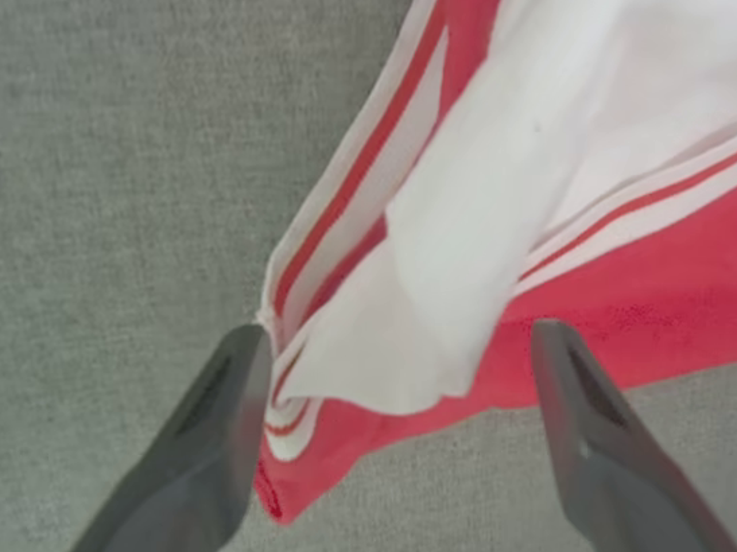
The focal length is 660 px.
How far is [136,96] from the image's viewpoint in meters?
0.145

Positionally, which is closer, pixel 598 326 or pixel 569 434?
pixel 569 434

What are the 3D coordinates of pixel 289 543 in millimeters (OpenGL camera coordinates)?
(-21, -72, -185)

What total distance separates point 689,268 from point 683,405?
1.75 inches

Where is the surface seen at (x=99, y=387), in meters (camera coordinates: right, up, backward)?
(-0.064, -0.026, -0.162)

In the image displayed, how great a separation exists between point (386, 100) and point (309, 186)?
27 mm

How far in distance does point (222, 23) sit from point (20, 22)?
41 millimetres

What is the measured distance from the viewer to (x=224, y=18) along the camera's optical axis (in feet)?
0.470

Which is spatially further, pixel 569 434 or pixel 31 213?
pixel 31 213

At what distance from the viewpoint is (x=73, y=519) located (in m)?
0.173

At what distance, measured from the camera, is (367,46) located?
0.148 metres

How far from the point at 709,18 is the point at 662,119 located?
25mm

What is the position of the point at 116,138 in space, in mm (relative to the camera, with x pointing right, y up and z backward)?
(-55, 30, -147)

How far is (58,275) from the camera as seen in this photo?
153mm

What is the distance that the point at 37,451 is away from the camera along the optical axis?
165 mm

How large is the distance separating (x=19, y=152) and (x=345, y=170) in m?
0.070

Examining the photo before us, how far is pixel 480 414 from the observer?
180 millimetres

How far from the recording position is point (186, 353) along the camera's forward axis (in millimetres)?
162

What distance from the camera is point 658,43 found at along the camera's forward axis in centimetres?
13.8

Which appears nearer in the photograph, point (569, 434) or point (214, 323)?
point (569, 434)

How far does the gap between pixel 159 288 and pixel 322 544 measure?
85 millimetres
